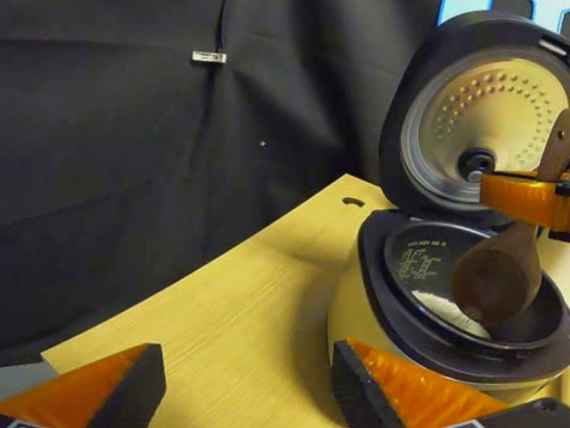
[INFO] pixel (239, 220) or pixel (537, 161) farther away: Pixel (239, 220)
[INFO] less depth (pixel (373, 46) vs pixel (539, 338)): Pixel (539, 338)
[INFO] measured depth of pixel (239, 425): 29.7 cm
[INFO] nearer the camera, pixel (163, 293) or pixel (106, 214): Pixel (163, 293)
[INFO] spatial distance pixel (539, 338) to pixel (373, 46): 78.1 cm
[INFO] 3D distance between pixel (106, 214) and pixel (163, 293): 48.8 cm
